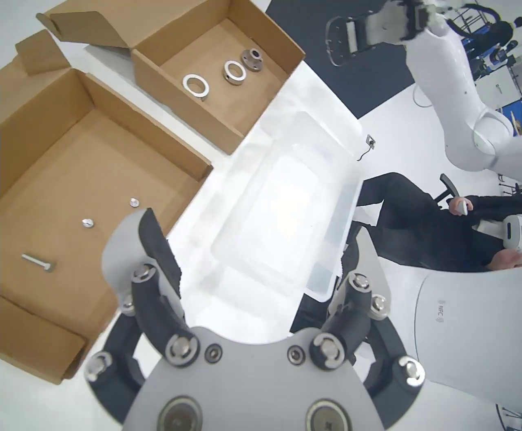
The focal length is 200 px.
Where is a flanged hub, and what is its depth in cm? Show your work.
Pixel: (251, 56)
Edges: (242, 62), (262, 58)
Size in the image = √((262 − 242)² + (62 − 58)²) = 20 px
Actual size ≈ 4.7 cm
Distance = focal length × actual size ÷ size in the image = 200 × 4.7 ÷ 20 = 47.0 cm
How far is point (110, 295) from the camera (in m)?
0.27
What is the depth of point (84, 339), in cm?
24.0
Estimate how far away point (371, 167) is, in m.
1.83
